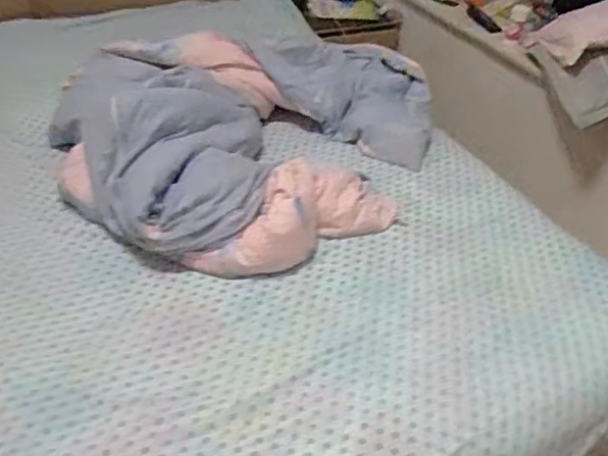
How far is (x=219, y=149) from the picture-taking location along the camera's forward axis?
1329 mm

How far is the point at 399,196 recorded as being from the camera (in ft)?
4.74

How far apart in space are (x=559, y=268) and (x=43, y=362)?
101.2cm

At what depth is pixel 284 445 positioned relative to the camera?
3.002 ft

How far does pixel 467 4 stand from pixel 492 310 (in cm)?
173.0

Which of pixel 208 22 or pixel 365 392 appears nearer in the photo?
pixel 365 392

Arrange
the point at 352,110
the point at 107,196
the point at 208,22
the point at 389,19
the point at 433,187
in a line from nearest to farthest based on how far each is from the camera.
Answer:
the point at 107,196, the point at 433,187, the point at 352,110, the point at 208,22, the point at 389,19

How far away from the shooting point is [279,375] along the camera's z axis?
1011 millimetres

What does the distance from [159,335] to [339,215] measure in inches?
18.17

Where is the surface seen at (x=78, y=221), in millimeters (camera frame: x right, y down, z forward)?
(-476, -13, 1294)

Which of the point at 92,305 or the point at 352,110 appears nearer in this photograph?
the point at 92,305

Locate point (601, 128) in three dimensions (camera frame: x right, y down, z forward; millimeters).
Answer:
(878, -296, 1814)

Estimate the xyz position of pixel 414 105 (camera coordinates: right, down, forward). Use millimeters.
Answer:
(308, -341, 1707)

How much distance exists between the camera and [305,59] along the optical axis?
172.2cm

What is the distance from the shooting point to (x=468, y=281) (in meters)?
1.23

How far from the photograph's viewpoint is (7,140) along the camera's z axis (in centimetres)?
158.2

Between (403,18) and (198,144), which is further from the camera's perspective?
(403,18)

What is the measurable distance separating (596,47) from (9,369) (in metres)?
1.78

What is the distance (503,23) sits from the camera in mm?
2587

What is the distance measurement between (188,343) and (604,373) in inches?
28.35

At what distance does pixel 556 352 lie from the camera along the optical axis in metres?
1.10

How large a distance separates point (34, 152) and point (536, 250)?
1208 millimetres

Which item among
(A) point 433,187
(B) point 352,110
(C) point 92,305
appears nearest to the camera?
(C) point 92,305
